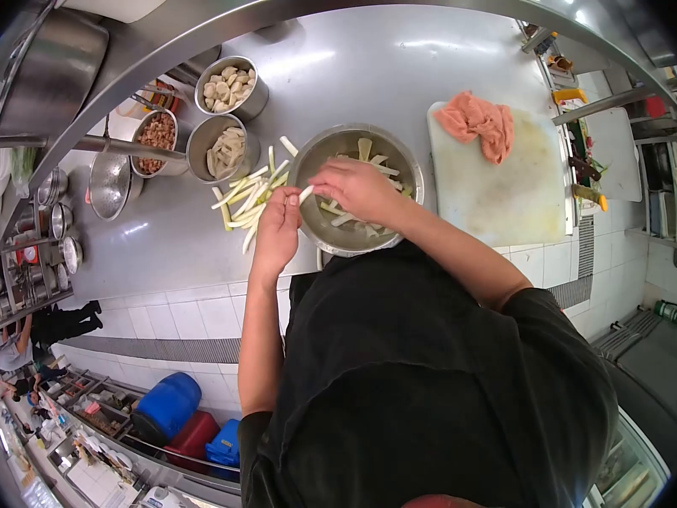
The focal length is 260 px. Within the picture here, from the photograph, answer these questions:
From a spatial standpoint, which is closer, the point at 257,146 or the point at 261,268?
the point at 261,268

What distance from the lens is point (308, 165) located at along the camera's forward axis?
54.5 centimetres

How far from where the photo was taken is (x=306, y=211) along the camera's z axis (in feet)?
1.81

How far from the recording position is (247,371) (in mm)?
371

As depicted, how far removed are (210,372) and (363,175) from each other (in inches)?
78.51

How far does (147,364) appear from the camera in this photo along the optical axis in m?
1.81

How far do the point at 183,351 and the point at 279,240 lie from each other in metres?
2.02

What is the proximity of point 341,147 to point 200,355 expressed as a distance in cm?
191.4

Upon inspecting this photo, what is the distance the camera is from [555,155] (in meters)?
0.48

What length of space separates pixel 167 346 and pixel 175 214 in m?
1.53

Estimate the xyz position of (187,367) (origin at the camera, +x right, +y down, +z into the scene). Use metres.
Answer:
(-1.237, 0.920, 1.727)

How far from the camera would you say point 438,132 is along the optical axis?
502mm

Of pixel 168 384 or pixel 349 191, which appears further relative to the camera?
pixel 168 384

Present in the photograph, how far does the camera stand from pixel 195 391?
175.2 centimetres

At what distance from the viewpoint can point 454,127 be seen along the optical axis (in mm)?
477

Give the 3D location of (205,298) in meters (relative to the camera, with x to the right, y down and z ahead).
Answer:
(-0.933, 0.306, 1.647)

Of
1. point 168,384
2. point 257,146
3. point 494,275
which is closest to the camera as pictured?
point 494,275

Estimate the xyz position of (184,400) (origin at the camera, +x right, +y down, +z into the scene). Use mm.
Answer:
(-1218, 1152, 1562)

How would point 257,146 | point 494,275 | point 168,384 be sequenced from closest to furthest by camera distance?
point 494,275 → point 257,146 → point 168,384

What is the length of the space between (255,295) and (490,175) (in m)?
0.55

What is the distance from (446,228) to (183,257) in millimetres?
1448

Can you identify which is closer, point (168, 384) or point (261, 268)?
point (261, 268)

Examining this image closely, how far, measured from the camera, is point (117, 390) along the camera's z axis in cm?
180.6
